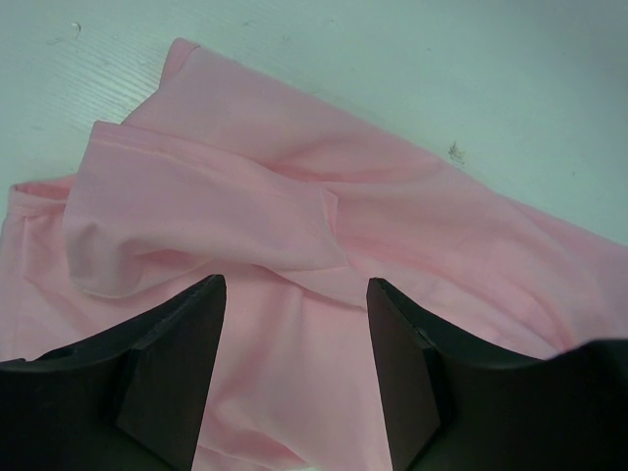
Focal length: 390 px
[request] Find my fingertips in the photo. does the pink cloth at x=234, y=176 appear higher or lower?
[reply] higher
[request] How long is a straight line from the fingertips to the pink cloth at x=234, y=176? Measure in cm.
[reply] 12.1
